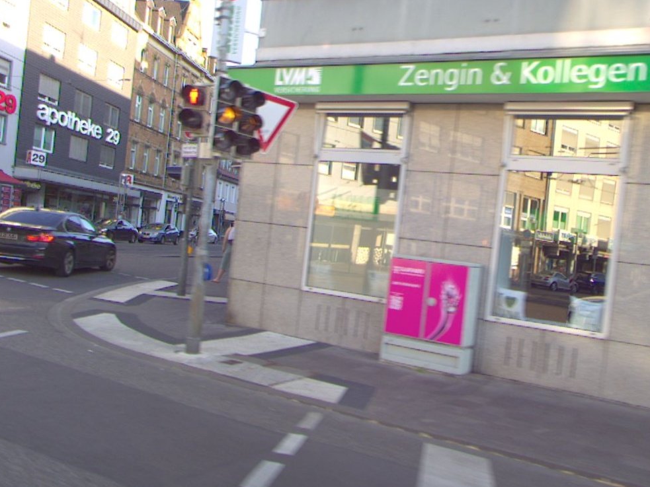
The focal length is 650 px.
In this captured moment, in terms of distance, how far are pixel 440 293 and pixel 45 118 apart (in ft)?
137

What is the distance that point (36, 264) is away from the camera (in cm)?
1408

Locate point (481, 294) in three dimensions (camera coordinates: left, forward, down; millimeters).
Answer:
(-1926, 7867, 602)

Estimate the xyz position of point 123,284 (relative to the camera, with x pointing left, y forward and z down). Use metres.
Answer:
(4.55, 15.60, 0.91)

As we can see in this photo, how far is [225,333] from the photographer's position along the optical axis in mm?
9475

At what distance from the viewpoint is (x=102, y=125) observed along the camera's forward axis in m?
50.9

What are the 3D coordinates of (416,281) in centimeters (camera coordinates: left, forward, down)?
(-116, 809, 46)

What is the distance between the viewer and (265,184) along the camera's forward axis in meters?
9.91

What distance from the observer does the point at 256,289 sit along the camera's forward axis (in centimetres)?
993

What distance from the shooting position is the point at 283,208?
9.70 metres

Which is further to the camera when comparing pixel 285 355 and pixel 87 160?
pixel 87 160

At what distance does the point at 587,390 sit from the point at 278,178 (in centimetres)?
517

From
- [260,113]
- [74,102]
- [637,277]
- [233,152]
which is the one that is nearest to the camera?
[637,277]

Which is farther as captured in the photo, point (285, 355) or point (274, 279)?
point (274, 279)

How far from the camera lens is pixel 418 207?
8.49 meters

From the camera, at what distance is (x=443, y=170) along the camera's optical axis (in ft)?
27.3

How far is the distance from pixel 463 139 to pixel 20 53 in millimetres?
39885

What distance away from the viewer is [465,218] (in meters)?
8.11

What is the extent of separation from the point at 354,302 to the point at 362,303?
127mm

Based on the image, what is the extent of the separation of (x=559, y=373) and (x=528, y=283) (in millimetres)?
5275

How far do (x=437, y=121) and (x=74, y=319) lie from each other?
227 inches

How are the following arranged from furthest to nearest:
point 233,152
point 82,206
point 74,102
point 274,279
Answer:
point 82,206 → point 74,102 → point 274,279 → point 233,152

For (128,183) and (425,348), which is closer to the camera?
(425,348)
